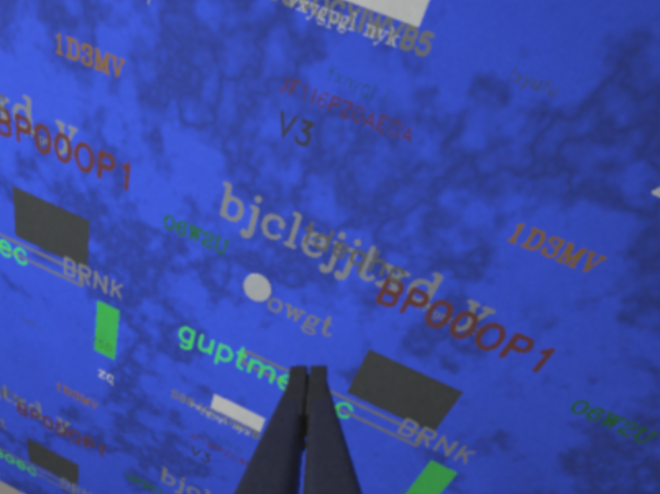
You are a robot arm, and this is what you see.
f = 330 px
gripper axis vs the coin at column 258, row 288: inside 2.6 centimeters?
No
So is point column 491, row 404 left of the fingers, or right of them?
right
Exercise: find the lateral displacement from the fingertips to point column 472, row 23. I need it in centimeters. Count right as positive.
7.9
If I want the jaws centered on point column 491, row 404 vertically in the wrist view, how far up or down do I go? I need it in centimeters. Use signs: + is up.
-6.2
Point column 472, row 23 relative to the end effector axis, up/down, as seen from the wrist camera? I need it in centimeters. Positive means up.
16.1
